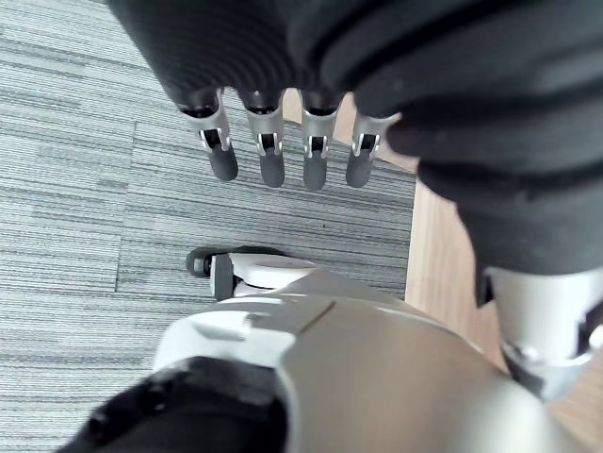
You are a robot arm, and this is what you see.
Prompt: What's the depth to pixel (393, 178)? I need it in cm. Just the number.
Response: 63.6

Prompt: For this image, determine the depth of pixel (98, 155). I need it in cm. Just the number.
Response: 50.1

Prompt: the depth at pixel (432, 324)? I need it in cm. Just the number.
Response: 7.8

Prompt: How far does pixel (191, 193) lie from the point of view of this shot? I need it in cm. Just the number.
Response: 53.6

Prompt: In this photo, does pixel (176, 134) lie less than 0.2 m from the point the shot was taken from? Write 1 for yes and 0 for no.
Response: 0

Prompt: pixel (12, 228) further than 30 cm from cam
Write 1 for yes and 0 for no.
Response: 1

